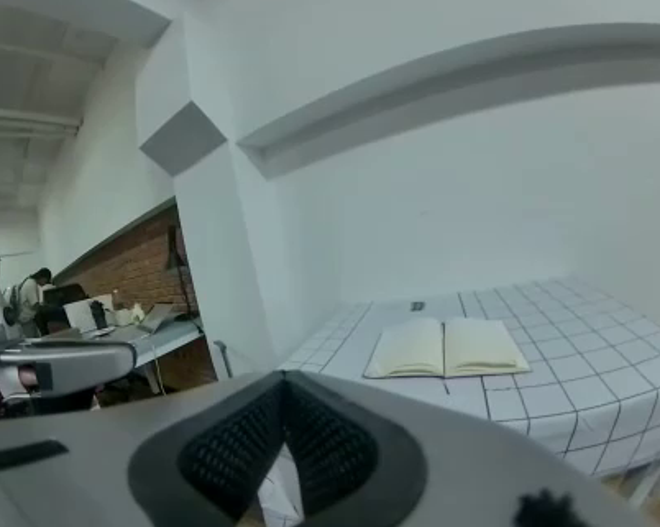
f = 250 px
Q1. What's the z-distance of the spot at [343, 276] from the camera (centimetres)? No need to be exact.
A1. Somewhere near 96 centimetres.

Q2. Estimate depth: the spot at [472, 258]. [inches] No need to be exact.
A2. Somewhere near 31 inches.

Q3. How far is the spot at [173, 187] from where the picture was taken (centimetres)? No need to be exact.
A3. About 108 centimetres.

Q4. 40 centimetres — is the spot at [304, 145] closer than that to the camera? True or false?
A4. False.

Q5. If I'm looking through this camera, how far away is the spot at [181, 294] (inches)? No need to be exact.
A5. Around 51 inches.

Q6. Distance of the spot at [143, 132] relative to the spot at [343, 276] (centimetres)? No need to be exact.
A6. roughly 106 centimetres

